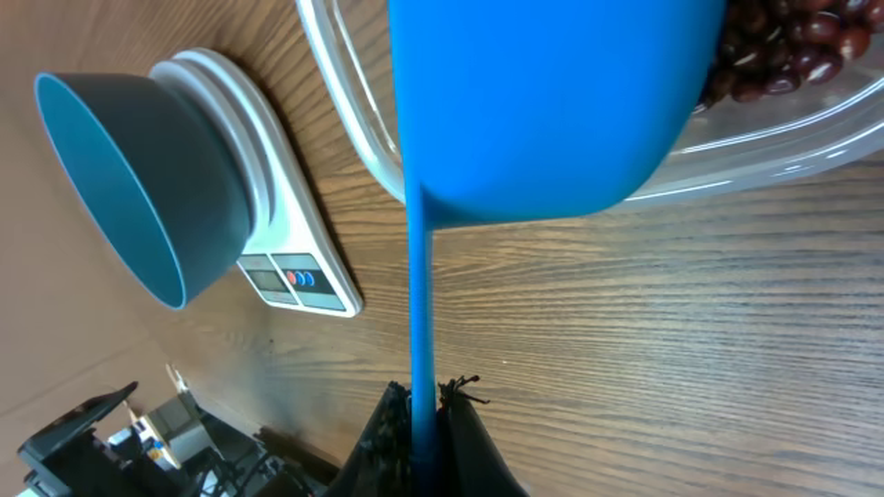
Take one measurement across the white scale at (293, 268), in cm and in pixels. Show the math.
Real size ≈ 21.7 cm
Edge pixels: (192, 50), (315, 313)
Size in pixels = √((315 - 192)² + (313 - 50)²) = 290 px
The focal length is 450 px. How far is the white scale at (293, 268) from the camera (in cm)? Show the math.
Depth = focal length × real size / size in pixels = 450 × 21.7 / 290 = 33.7 cm
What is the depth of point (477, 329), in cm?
28.2
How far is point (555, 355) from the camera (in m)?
0.250
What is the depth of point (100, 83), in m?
0.252
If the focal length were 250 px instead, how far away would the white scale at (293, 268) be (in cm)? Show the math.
Depth = focal length × real size / size in pixels = 250 × 21.7 / 290 = 18.7 cm
